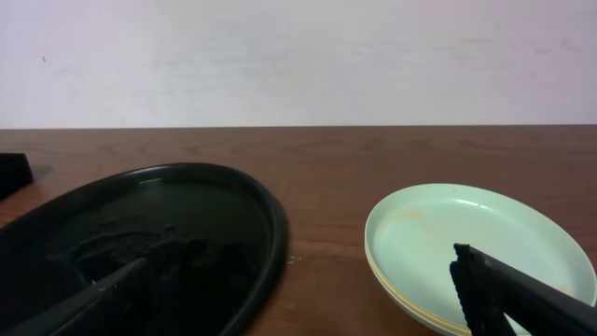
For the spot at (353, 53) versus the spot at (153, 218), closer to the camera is the spot at (153, 218).
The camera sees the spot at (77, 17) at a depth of 0.589 metres.
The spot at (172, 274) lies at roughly 0.313 metres from the camera.
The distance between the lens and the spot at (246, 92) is 0.610 metres.
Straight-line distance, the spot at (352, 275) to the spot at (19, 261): 0.378 metres.
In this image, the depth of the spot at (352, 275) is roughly 0.299 metres.
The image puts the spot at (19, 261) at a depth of 0.347 metres.
